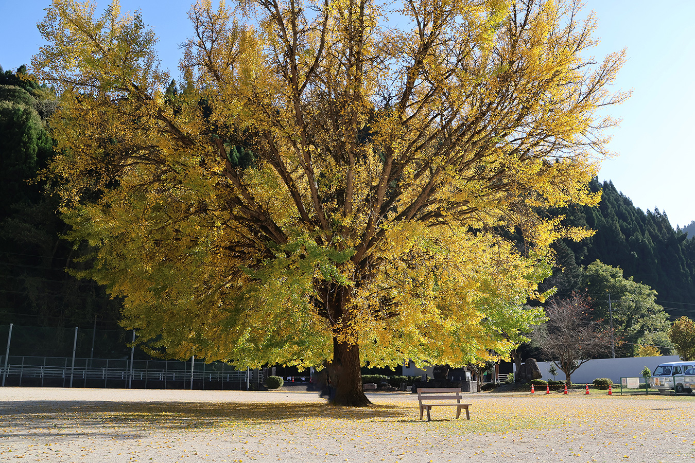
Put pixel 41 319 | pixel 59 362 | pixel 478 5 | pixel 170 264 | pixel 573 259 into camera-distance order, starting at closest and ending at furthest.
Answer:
pixel 478 5 → pixel 170 264 → pixel 59 362 → pixel 41 319 → pixel 573 259

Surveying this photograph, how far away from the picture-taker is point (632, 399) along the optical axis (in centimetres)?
2261

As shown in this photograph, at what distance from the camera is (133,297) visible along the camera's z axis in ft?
52.7

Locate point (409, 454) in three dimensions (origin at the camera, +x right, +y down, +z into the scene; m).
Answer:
(0.83, 2.97, 7.11)

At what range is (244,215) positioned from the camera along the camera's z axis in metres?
15.3

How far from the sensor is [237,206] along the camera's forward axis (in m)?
14.7

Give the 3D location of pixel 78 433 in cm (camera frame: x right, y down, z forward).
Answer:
(-444, 334, 882)

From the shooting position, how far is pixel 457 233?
16.3 meters

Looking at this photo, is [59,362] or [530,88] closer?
[530,88]

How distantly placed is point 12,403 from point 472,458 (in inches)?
571

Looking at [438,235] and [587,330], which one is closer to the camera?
[438,235]

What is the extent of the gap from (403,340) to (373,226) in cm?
320

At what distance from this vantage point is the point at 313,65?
1402 centimetres

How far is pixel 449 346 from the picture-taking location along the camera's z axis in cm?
1397

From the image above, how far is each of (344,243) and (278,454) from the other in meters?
7.39

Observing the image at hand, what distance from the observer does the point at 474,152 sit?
14.7 metres

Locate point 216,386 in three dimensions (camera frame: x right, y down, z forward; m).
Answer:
(-9.96, 11.76, 40.62)

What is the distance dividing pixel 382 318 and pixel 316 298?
2746 mm

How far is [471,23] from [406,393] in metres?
27.8

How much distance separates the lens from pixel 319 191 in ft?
55.5

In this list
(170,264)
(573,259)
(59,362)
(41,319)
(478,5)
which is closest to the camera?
(478,5)

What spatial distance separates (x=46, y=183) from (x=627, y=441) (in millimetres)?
49804

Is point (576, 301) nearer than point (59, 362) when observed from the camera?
No
